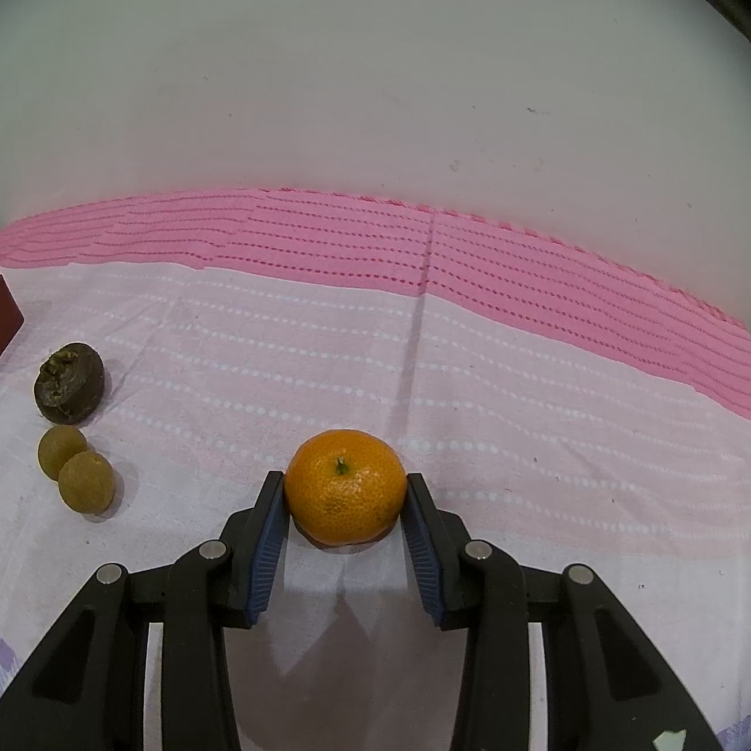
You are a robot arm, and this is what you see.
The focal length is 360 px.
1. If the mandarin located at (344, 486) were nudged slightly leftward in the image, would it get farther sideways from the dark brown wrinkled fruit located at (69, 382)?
no
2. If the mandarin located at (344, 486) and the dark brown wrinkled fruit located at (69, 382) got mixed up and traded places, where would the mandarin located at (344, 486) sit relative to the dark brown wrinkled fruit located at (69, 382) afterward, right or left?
left
